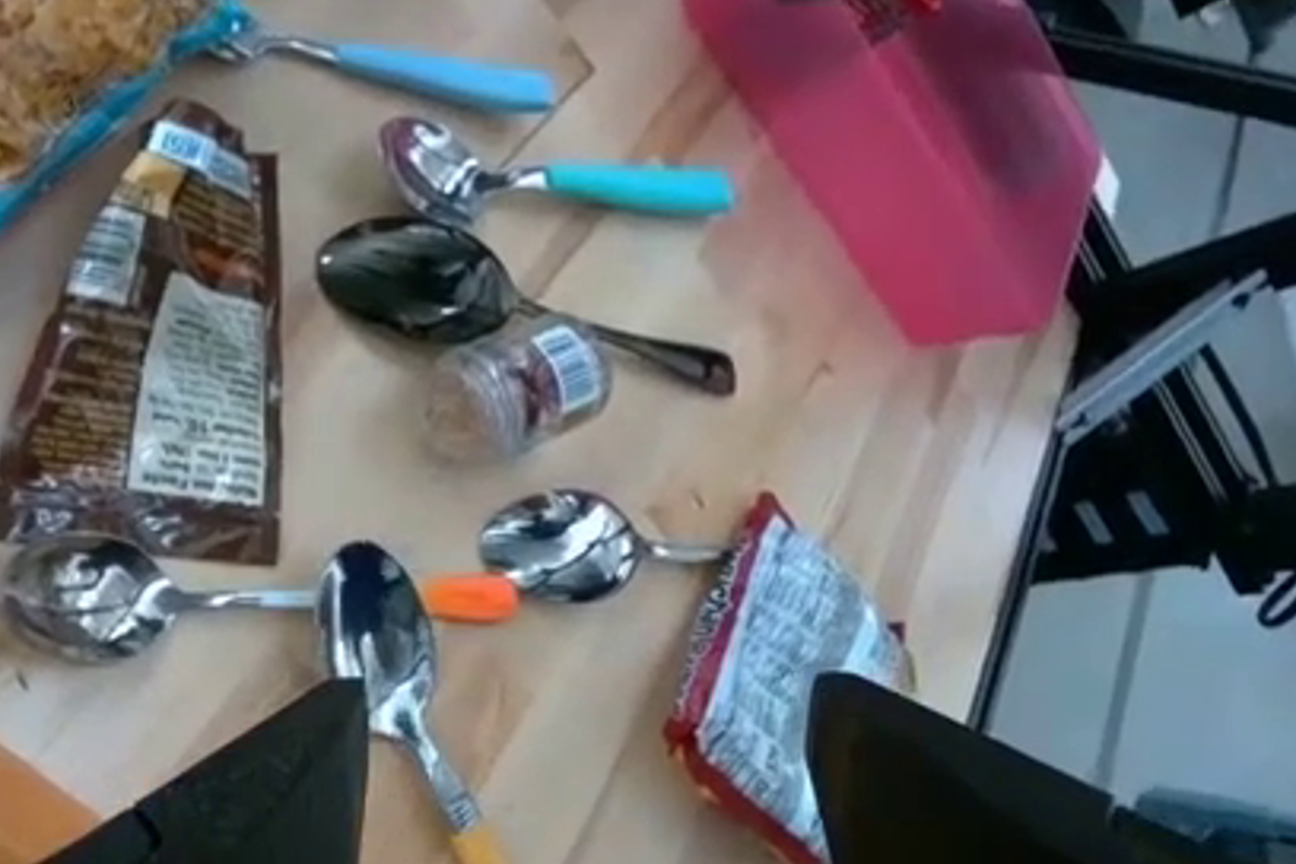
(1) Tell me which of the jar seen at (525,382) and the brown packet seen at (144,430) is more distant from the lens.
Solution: the jar
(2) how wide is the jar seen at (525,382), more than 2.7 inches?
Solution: no
